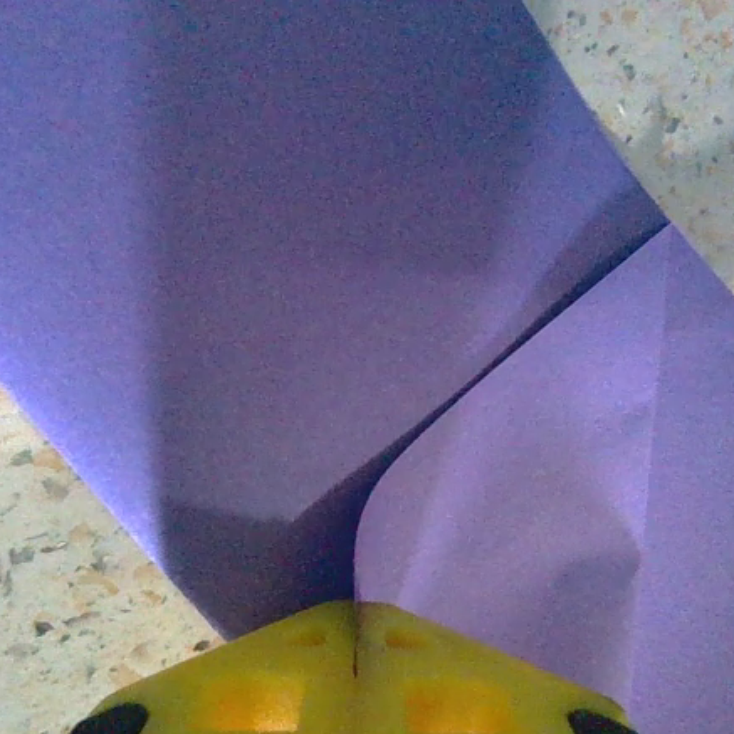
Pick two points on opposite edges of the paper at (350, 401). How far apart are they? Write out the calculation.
Actual size: about 9.4 cm
Opposite edges: (162, 565), (622, 165)
Size in pixels = sqrt((622 - 162)^2 + (565 - 165)^2) = 610 px
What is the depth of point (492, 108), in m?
0.100
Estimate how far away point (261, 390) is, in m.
0.090
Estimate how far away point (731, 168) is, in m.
0.113
